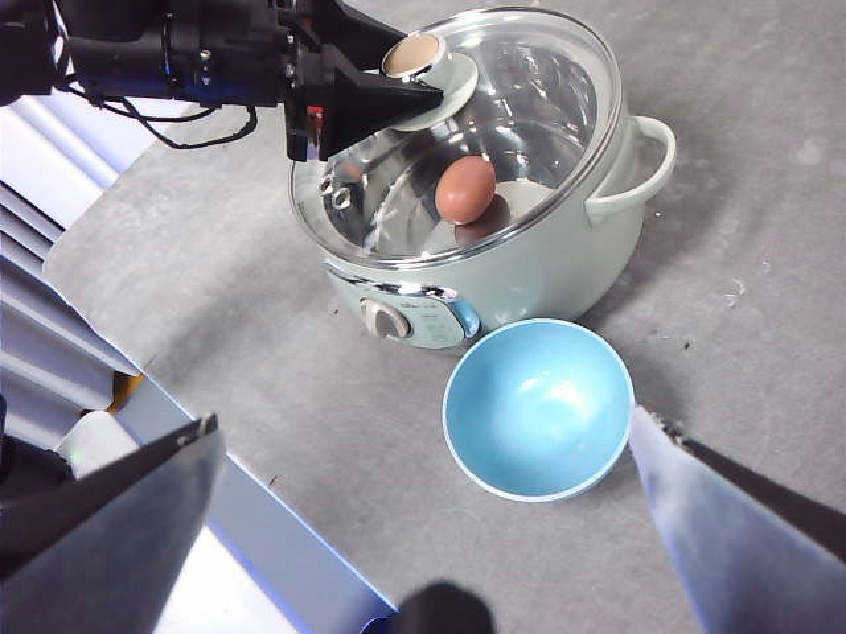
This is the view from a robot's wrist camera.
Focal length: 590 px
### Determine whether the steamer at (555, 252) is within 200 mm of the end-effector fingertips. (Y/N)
N.

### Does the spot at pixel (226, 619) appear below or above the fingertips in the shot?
Below.

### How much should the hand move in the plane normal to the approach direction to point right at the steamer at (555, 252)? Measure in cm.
7.5 cm right, 2.4 cm down.

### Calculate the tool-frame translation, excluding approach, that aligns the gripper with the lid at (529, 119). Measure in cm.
7.5 cm right, 4.7 cm up.

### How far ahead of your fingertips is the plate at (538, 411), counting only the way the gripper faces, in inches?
9.6 in.

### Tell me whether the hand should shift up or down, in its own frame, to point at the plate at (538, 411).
Down.

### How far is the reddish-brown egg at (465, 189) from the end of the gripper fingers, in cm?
33.3 cm.

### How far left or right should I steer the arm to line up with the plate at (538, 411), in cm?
7.3 cm right.

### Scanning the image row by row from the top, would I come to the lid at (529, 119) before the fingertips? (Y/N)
Y.

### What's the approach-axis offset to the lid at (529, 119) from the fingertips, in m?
0.367 m.

